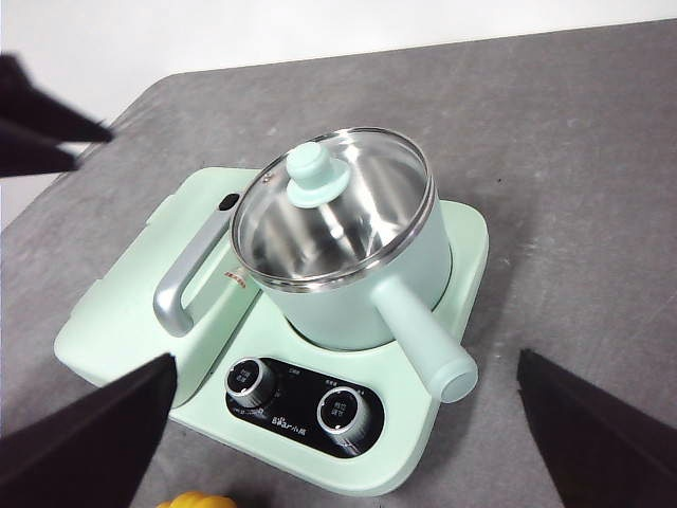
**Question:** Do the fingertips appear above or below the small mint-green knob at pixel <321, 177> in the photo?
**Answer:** below

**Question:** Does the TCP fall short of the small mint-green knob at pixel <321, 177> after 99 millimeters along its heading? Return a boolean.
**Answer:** true

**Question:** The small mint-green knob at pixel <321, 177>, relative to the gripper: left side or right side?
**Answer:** left

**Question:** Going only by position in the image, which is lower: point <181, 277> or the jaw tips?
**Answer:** the jaw tips

